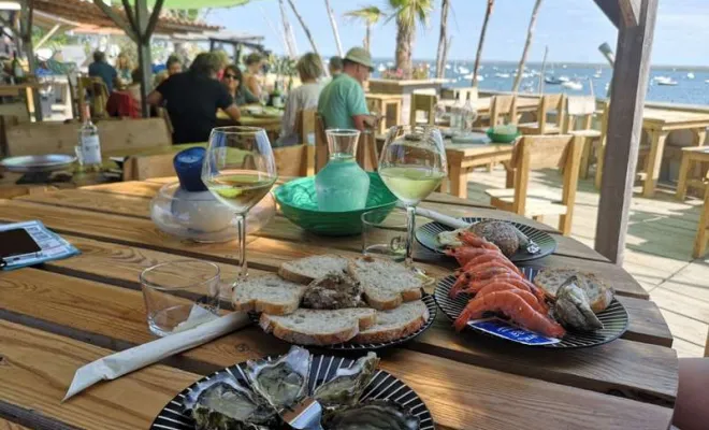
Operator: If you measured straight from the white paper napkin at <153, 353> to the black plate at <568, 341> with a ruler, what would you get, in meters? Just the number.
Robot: 0.418
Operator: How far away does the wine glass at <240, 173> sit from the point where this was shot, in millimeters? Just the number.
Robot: 879
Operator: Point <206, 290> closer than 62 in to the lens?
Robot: yes
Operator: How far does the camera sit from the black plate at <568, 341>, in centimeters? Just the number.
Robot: 77.7
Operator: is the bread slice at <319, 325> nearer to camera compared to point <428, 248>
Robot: yes
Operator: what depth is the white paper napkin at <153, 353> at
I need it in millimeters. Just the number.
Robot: 743
